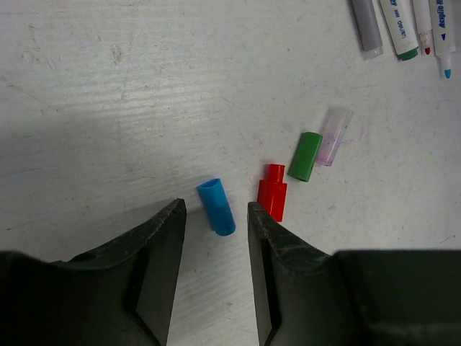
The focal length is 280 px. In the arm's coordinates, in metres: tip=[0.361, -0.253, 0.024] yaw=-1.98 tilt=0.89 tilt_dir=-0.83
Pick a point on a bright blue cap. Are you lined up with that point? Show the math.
Bright blue cap: pixel (212, 192)
Where the gripper would land if lowered vertically: (214, 207)
Offset right in the image ~ -0.001 m
Offset up in the image ~ 0.007 m
Image right, in the arm's axes = (cos(yaw), sin(yaw)) = (cos(-1.98), sin(-1.98)) = (-0.398, -0.917)
Image up, in the arm's axes = (-sin(yaw), cos(yaw)) = (0.917, -0.398)
Move = offset right * image right + offset up * image up = -0.001 * (-0.398, -0.917) + 0.007 * (0.917, -0.398) = (0.007, -0.002) m
New position = tip + move = (0.361, -0.253) + (0.007, -0.002) = (0.368, -0.255) m
Distance to move = sqrt(0.007**2 + (-0.002)**2) = 0.007 m
Lined up (within 0.02 m)? 0.007 < 0.02, so yes
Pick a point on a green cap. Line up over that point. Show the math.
Green cap: pixel (310, 143)
Where the gripper would land if lowered vertically: (214, 207)
Offset right in the image ~ 0.065 m
Offset up in the image ~ 0.034 m
Image right, in the arm's axes = (cos(yaw), sin(yaw)) = (cos(-1.98), sin(-1.98)) = (-0.398, -0.917)
Image up, in the arm's axes = (-sin(yaw), cos(yaw)) = (0.917, -0.398)
Move = offset right * image right + offset up * image up = 0.065 * (-0.398, -0.917) + 0.034 * (0.917, -0.398) = (0.005, -0.073) m
New position = tip + move = (0.361, -0.253) + (0.005, -0.073) = (0.366, -0.326) m
Distance to move = sqrt(0.005**2 + (-0.073)**2) = 0.073 m
Lined up before moving (within 0.02 m)? 0.073 >= 0.02, so no
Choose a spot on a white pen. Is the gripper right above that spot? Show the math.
White pen: pixel (420, 14)
Where the gripper would land if lowered vertically: (214, 207)
Offset right in the image ~ 0.171 m
Offset up in the image ~ 0.133 m
Image right, in the arm's axes = (cos(yaw), sin(yaw)) = (cos(-1.98), sin(-1.98)) = (-0.398, -0.917)
Image up, in the arm's axes = (-sin(yaw), cos(yaw)) = (0.917, -0.398)
Move = offset right * image right + offset up * image up = 0.171 * (-0.398, -0.917) + 0.133 * (0.917, -0.398) = (0.054, -0.210) m
New position = tip + move = (0.361, -0.253) + (0.054, -0.210) = (0.415, -0.463) m
Distance to move = sqrt(0.054**2 + (-0.210)**2) = 0.217 m
Lined up (within 0.02 m)? 0.217 >= 0.02, so no
